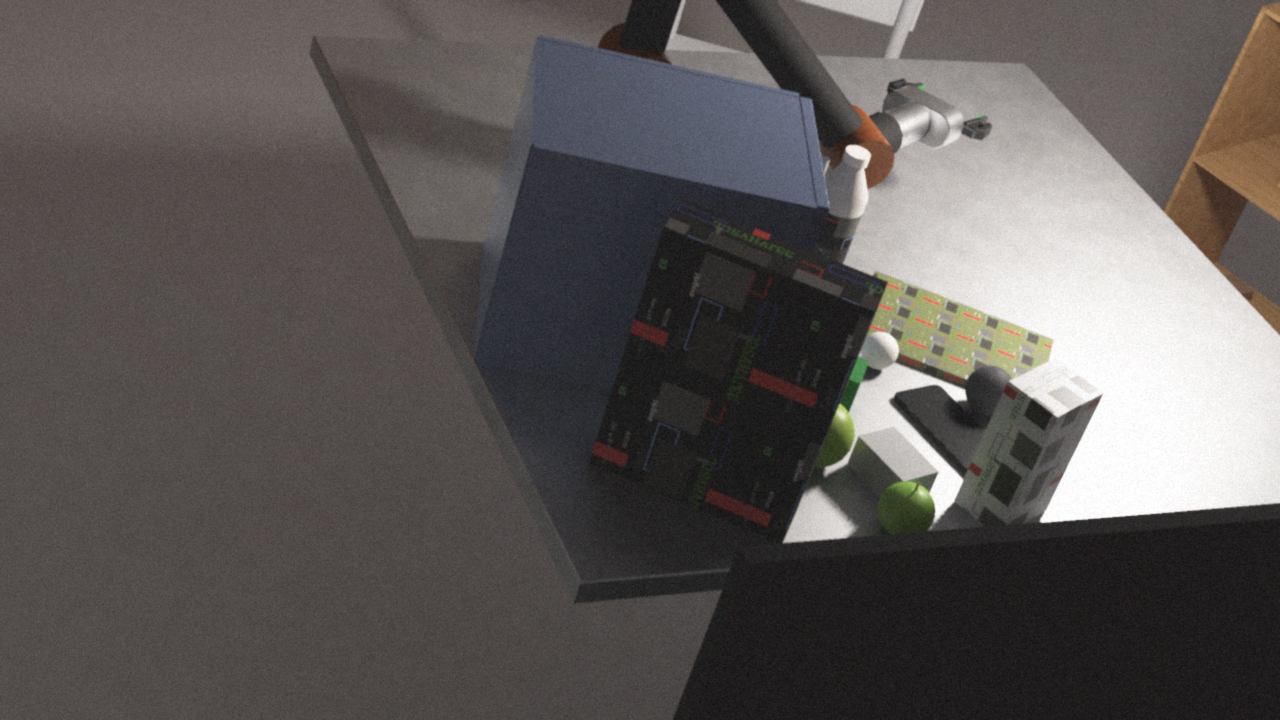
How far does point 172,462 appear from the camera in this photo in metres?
3.065

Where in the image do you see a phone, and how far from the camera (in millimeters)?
(943, 422), 2321 millimeters

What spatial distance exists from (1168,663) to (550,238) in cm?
73.8

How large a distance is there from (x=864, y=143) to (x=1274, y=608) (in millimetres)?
789

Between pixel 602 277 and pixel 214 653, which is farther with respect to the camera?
pixel 214 653

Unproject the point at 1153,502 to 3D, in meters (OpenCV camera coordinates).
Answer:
(0.576, 0.160, 2.316)

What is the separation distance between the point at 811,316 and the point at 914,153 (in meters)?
0.951

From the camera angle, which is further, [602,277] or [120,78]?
[120,78]

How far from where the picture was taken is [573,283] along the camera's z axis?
2137 millimetres

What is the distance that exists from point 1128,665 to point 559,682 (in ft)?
3.691

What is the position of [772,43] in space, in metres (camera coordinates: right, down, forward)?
(0.157, -0.376, 2.450)

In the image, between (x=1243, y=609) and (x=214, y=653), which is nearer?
(x=1243, y=609)

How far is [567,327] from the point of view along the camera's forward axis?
7.120ft

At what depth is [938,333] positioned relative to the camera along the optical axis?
246.4cm

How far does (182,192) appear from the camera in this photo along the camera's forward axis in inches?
142.84

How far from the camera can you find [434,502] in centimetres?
314.4

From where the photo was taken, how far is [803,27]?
4.809 meters

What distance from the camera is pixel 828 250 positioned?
2453 millimetres

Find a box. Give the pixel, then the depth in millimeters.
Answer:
(1028, 445), 2130 millimeters
